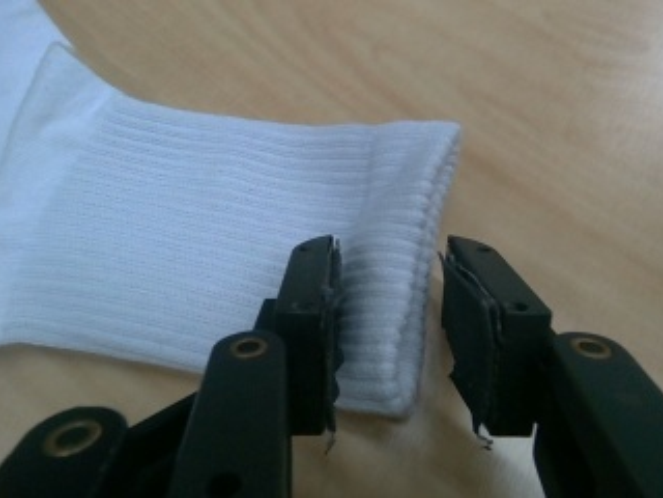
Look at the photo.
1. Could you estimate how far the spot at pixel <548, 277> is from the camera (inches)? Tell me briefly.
Somewhere near 4.6 inches.
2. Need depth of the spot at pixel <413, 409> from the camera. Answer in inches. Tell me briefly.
4.1 inches.
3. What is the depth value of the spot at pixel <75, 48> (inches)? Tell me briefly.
Looks like 6.5 inches.
